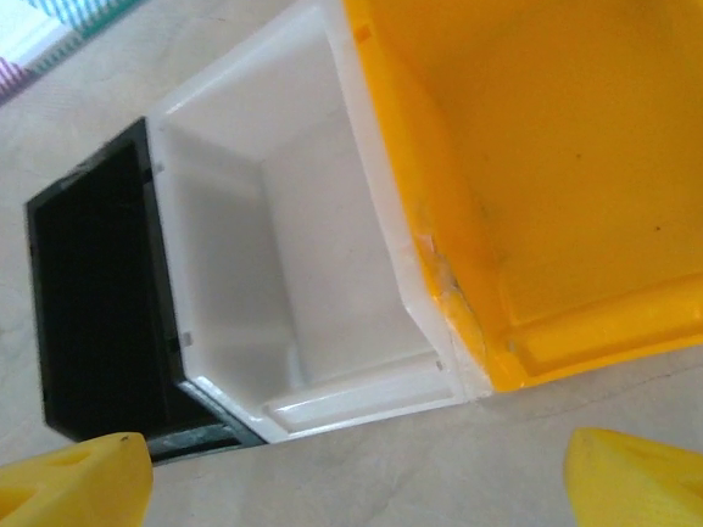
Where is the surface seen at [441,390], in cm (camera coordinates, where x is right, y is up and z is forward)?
(3.8, -5.3, 20.1)

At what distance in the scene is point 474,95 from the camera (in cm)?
24.1

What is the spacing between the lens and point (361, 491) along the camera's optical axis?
0.253 m

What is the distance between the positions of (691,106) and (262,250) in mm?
218

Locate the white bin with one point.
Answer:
(280, 250)

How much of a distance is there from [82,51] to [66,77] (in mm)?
29

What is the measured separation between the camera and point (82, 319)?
0.288 metres

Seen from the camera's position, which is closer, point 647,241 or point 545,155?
point 647,241

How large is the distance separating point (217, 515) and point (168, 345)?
145 mm

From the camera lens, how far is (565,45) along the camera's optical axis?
8.83 inches

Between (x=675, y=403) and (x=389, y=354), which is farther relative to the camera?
(x=389, y=354)

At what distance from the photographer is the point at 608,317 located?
0.546 feet

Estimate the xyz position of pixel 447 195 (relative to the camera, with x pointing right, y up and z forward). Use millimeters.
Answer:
(40, 28, 198)

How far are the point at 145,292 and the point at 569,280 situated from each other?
10.25 inches

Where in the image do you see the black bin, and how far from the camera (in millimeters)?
[98, 310], 296 millimeters

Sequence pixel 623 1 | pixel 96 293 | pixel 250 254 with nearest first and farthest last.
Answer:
pixel 623 1
pixel 250 254
pixel 96 293

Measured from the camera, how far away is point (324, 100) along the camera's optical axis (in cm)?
27.0

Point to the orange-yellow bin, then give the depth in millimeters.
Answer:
(548, 164), 222 millimeters

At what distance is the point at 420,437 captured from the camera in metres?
0.240

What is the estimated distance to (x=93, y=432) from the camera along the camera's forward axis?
264mm
